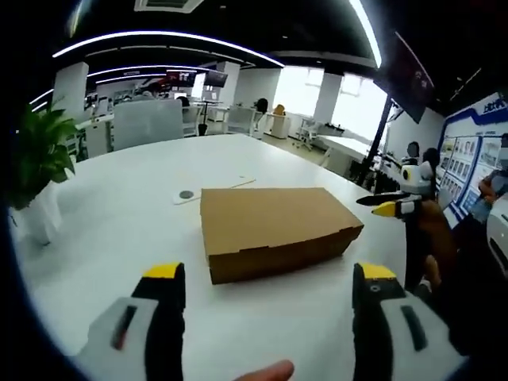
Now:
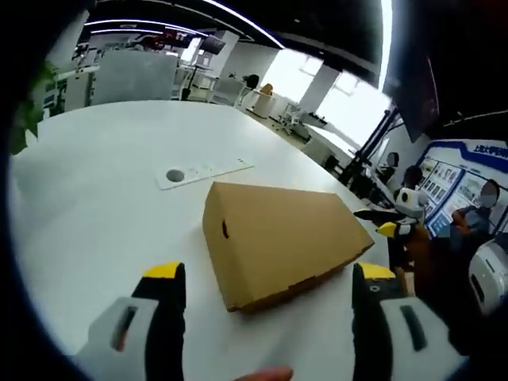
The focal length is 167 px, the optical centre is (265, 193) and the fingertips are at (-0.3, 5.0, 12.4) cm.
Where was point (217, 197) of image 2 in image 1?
[204, 201]
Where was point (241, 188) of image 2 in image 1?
[228, 191]
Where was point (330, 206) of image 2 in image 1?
[315, 197]
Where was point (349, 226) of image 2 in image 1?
[334, 210]
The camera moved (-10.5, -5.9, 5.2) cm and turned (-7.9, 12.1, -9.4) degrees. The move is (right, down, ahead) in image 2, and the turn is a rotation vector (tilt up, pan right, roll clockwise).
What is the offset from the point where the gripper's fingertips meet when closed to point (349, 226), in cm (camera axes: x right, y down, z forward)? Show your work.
Match in image 1: (334, 210)
Lens distortion: too large to triangulate
Estimated depth ≈ 29.6 cm
Right of the camera ≈ 16.8 cm
Down from the camera ≈ 6.5 cm
From the fingertips = (right, down, depth) − fingertips = (16.8, 6.5, 29.6) − (-0.3, 5.0, 12.4) = (17.1, 1.5, 17.2) cm
Would the fingertips close on that exact spot? no
